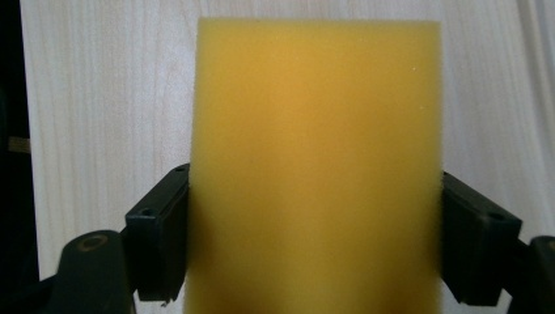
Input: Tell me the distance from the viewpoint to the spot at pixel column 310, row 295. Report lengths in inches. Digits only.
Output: 2.8
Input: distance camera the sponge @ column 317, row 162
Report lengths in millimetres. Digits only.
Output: 71
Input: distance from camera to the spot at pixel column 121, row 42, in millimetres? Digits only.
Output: 128
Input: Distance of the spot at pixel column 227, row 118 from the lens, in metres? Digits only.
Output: 0.072
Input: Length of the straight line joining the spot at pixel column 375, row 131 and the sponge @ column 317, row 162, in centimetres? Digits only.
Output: 1.6
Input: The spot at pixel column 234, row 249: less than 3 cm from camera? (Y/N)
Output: N.
